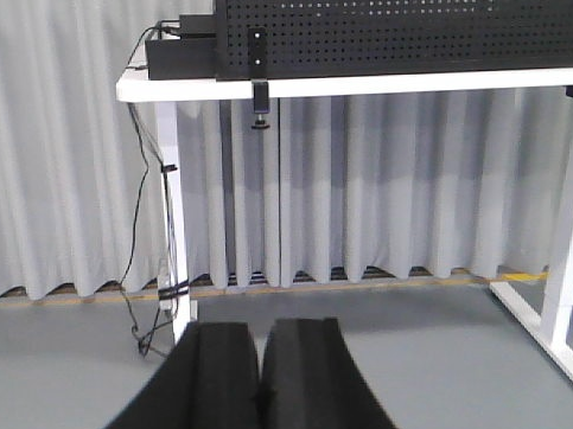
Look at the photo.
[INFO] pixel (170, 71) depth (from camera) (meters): 1.08
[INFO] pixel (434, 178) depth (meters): 1.96
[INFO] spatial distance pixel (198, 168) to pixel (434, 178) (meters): 0.78
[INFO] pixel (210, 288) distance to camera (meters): 2.00
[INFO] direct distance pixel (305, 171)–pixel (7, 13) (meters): 0.99
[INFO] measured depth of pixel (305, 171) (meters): 1.89
